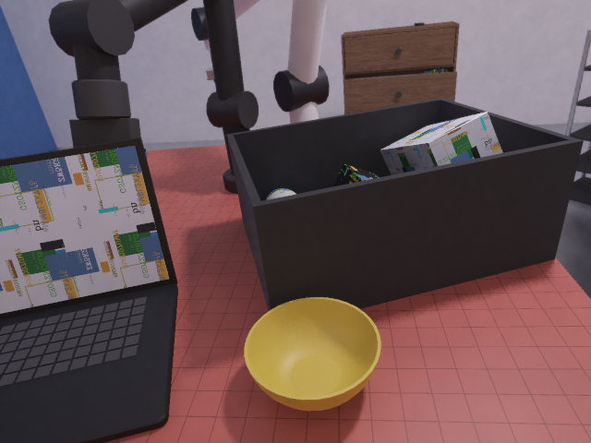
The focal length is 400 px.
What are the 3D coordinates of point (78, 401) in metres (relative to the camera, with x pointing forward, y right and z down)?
(0.411, -0.223, 0.186)

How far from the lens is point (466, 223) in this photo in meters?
0.49

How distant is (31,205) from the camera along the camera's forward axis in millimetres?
518

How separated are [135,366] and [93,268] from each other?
0.18m

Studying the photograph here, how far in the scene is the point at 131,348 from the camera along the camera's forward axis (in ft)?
1.54

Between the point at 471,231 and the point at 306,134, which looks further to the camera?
the point at 306,134

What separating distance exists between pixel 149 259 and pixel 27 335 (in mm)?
173

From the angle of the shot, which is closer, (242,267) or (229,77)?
(242,267)

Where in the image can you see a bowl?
(313, 353)

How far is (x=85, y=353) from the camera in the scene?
0.47 m

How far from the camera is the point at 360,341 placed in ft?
1.40

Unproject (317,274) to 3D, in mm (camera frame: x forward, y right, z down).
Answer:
(467, 25, 62)

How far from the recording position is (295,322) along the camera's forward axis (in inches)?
17.96

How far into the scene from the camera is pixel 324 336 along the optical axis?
0.45 metres

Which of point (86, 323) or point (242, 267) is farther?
point (242, 267)

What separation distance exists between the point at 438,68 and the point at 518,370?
1.73m

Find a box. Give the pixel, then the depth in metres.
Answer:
[443, 144], 0.551 metres

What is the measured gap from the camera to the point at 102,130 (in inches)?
22.41

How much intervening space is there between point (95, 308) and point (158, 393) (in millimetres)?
197
